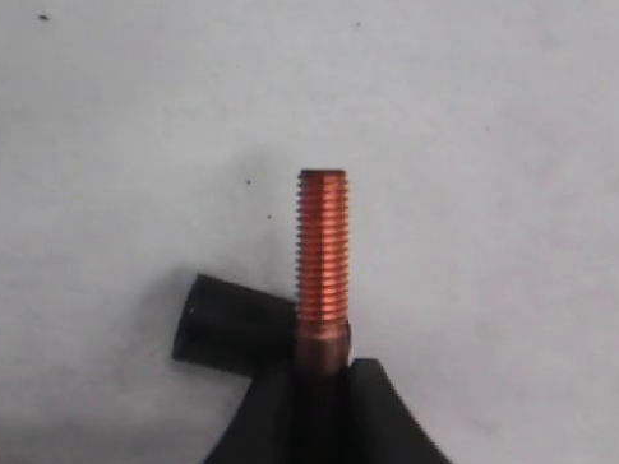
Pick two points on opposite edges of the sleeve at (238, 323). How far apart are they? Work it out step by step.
Actual size ≈ 1.8 cm
Endpoints: (227, 371), (247, 288)
Apparent size = sqrt((247 - 227)^2 + (371 - 288)^2) = 85 px
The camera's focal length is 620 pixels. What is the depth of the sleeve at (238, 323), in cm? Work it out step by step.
Distance = focal length * actual size / apparent size = 620 * 1.8 / 85 = 13.1 cm
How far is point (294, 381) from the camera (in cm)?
10.6
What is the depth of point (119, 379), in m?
0.137
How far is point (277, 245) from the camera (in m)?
0.140
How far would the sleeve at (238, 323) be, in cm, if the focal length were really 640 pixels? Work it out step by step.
Distance = focal length * actual size / apparent size = 640 * 1.8 / 85 = 13.6 cm
